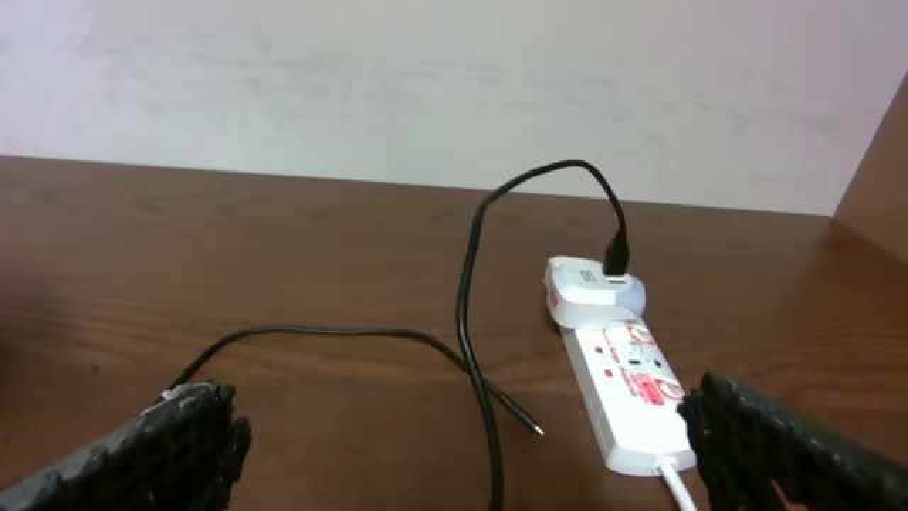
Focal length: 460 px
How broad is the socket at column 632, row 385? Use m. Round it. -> Around 0.06 m.
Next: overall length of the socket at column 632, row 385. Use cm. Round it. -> Around 10 cm.
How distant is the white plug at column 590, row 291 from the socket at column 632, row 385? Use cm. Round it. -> Around 7 cm.
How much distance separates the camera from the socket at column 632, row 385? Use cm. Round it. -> Around 29 cm.
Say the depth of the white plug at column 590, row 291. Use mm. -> Around 333 mm.
